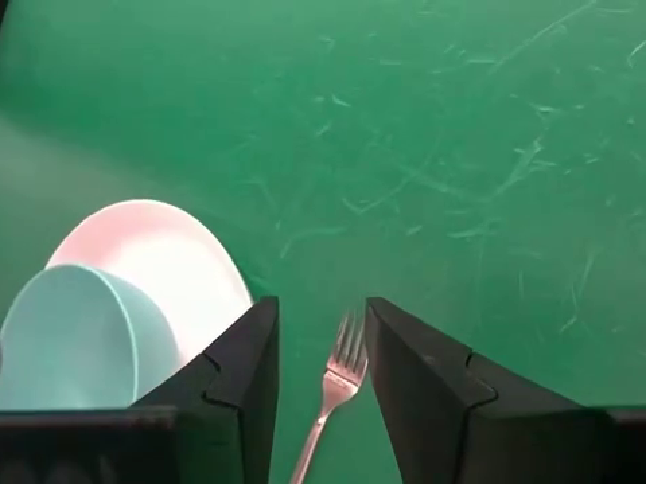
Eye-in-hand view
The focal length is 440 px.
**Question:** So how far away from us is the fork at 326,390 in this picture?
**Answer:** 27.6 centimeters

**Question:** How far off is the surface at 245,168 from whoever took this picture?
**Answer:** 32.4 centimeters

**Question:** Work out which of the surface at 136,45 and the surface at 216,202 is closer to the camera.
**Answer:** the surface at 216,202

**Question:** Quick one: depth of the surface at 111,36?
**Answer:** 40.6 centimeters

**Question:** How far into the scene is the surface at 119,175, counting from the camera?
**Answer:** 37.5 centimeters

**Question:** Which of the surface at 580,149 and the surface at 18,399 is at the greater distance from the camera?
**Answer:** the surface at 18,399

**Question:** Report the point-to-point distance between the fork at 326,390 and the surface at 245,168.
**Answer:** 16.6 centimeters

**Question:** Could you tell me how far apart the surface at 580,149 and the surface at 111,36 really are?
**Answer:** 40.6 centimeters

